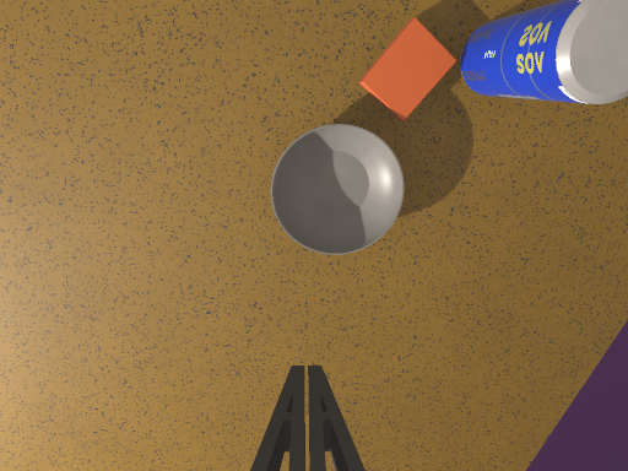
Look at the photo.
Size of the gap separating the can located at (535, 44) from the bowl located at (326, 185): 0.076 m
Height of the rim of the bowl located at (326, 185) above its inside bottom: 0.024 m
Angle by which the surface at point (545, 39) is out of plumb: 0 deg
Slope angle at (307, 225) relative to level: 35 deg
